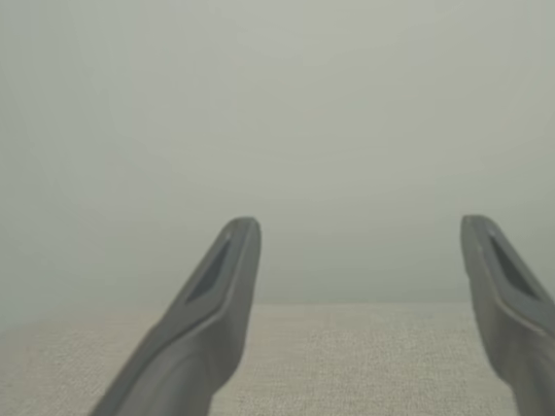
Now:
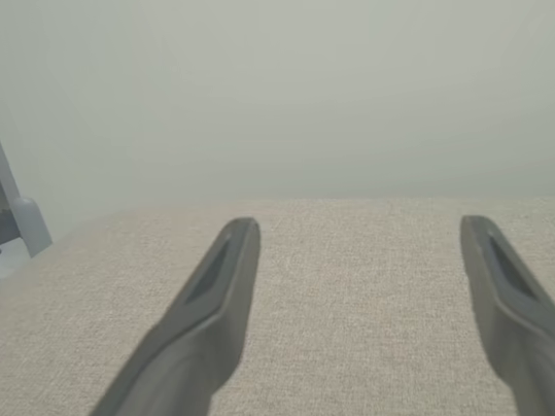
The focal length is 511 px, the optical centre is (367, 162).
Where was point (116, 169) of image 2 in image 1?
[47, 263]
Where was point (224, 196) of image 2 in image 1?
[162, 292]
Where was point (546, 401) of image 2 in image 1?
on the gripper
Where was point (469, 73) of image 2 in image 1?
[413, 170]
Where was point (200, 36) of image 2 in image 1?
[143, 130]
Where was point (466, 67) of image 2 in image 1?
[411, 164]
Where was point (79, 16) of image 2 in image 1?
[18, 108]
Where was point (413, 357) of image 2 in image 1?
out of view
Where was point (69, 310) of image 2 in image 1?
out of view
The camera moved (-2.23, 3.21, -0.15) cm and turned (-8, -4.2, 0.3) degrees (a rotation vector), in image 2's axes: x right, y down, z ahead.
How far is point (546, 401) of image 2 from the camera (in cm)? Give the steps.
Same point in image 1: it moves with the camera, so can't triangulate
Depth by eye ≈ 6.5 cm
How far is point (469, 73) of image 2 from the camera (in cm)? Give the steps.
Same point in image 1: (413, 170)
Lens distortion: small
Without the rotation = (413, 170) rotated by (8, 4.2, -0.3) degrees = (451, 98)
Parallax in y = 98 - 73 = 25 px
Pixels from centre = 98 - 162 = -64 px
Depth = (focal length * move down - pixels from centre * move ahead) / parallax = (511 * 3.21 - (-64) * (-0.15)) / 25 = (1640.31 - 9.6) / 25 = 1630.71 / 25 = 65.2 cm
